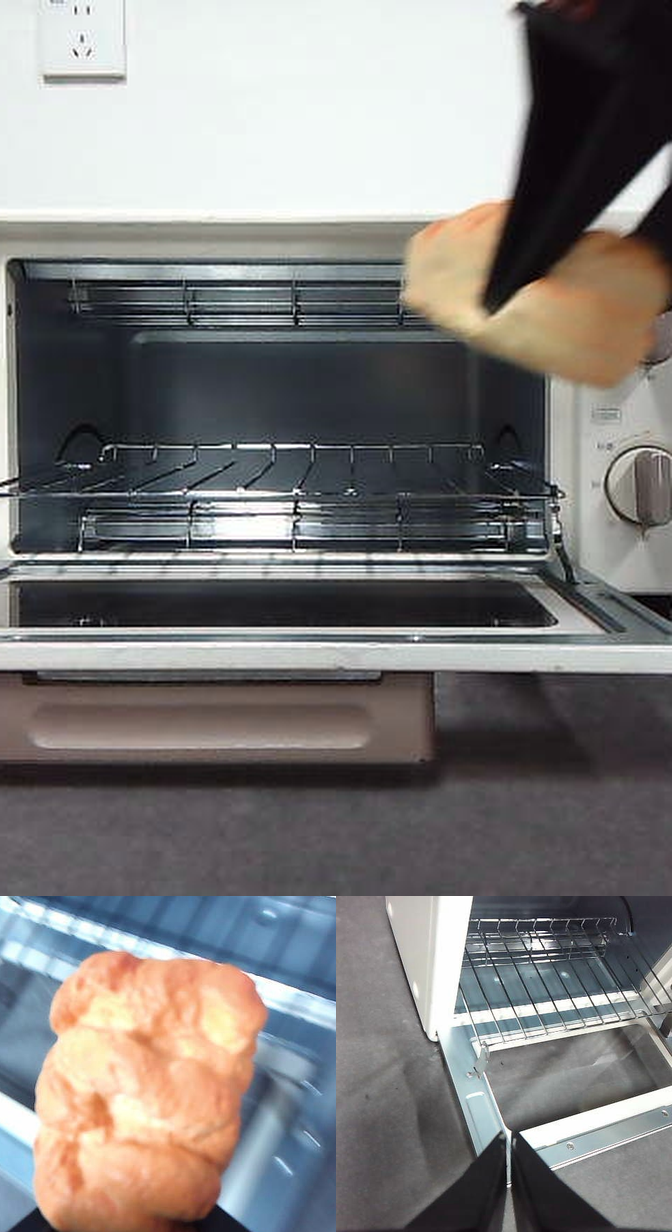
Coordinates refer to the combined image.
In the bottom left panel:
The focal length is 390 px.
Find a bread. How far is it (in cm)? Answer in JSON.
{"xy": [141, 1093], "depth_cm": 8.3}
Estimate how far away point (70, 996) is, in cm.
9.4
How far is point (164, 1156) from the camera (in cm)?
8.1
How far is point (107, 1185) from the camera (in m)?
0.079
